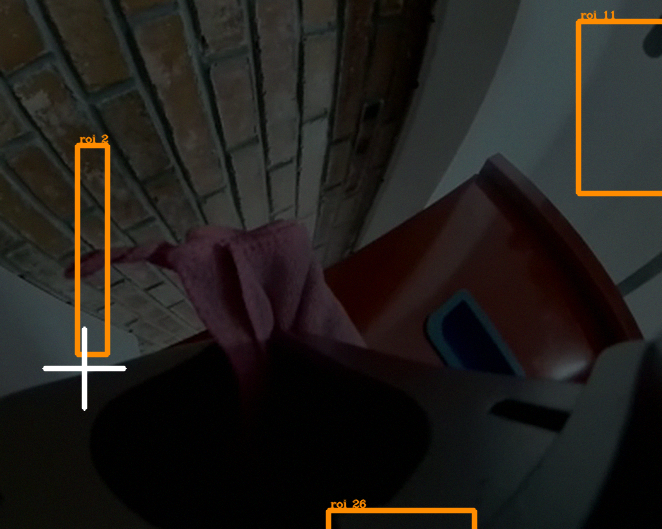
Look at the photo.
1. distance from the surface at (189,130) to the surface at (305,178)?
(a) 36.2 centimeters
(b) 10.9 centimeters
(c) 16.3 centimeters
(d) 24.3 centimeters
(d)
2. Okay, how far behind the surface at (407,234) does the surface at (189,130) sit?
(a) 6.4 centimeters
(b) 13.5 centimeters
(a)
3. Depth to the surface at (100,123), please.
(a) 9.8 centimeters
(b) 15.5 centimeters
(b)
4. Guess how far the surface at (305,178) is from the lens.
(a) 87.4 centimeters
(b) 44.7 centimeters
(b)
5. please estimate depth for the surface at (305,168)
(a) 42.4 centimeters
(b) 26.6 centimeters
(a)
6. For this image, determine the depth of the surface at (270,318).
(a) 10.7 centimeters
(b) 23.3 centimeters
(a)
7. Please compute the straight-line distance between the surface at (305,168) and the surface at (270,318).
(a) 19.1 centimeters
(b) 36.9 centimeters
(b)
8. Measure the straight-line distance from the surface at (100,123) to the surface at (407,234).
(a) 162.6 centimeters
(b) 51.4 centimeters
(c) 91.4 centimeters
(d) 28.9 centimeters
(d)
